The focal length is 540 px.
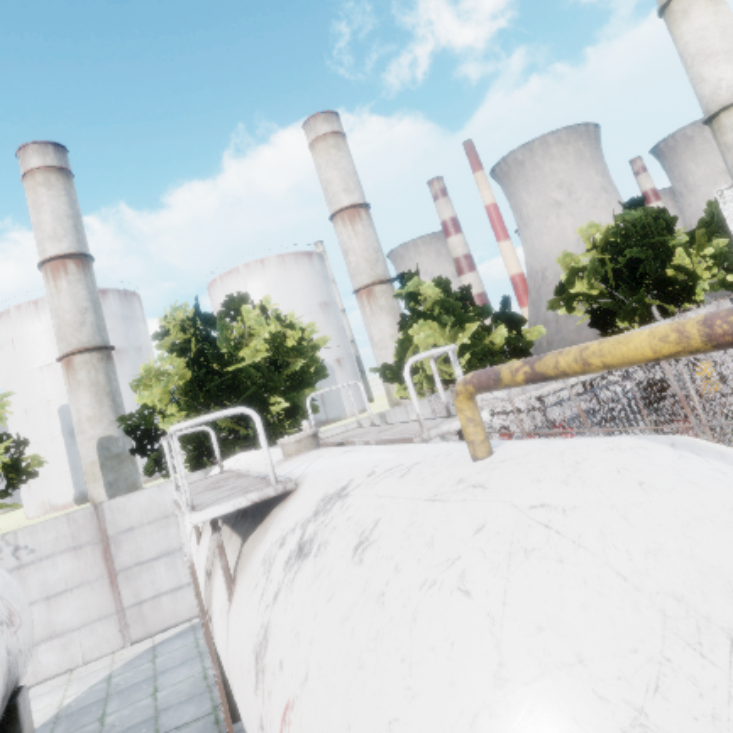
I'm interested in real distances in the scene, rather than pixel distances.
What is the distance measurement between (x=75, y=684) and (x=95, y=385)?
48.6m

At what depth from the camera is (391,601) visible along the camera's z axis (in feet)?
8.34

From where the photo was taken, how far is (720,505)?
235 centimetres

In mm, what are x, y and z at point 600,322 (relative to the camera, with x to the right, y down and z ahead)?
(11343, -2327, 27386)

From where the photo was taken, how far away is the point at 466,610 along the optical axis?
219 centimetres

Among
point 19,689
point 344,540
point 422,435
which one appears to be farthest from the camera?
point 19,689

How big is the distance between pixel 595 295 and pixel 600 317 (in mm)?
2515

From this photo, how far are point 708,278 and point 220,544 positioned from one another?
28185mm

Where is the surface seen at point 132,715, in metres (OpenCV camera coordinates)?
(-4.55, 6.61, 11.04)

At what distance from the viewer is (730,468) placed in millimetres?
2618

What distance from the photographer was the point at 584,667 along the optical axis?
6.43 feet

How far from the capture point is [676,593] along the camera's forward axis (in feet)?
6.74

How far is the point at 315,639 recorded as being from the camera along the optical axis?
9.92 feet

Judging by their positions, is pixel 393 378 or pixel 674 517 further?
pixel 393 378

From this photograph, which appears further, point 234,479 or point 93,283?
point 93,283

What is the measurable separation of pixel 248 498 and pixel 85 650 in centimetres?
1288

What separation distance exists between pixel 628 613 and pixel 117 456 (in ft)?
201

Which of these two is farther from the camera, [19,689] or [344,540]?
[19,689]

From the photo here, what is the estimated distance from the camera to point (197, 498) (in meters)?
6.13

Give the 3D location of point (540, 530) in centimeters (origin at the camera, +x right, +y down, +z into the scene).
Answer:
(68, 63, 230)

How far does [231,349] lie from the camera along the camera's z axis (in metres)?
19.0

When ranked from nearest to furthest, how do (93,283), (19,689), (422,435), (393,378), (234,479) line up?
(422,435)
(234,479)
(19,689)
(393,378)
(93,283)

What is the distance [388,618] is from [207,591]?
4884mm
